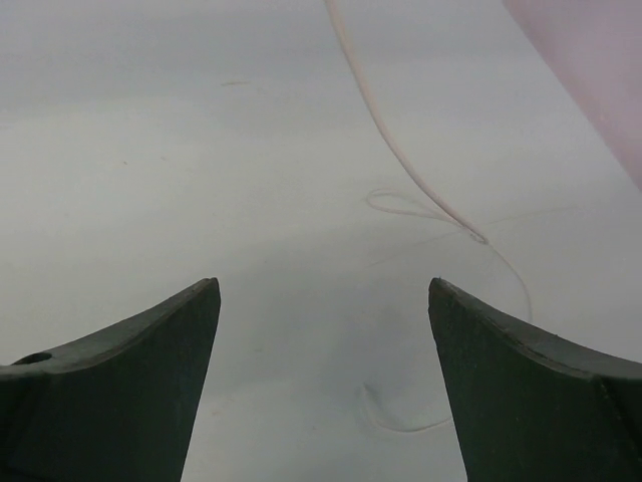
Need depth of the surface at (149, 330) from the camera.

0.094 m.

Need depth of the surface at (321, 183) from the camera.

0.325 m.

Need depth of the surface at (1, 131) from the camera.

0.286 m.

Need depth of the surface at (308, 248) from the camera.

0.295 m.

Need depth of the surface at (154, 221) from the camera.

0.279 m.

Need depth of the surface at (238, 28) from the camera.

0.392 m.

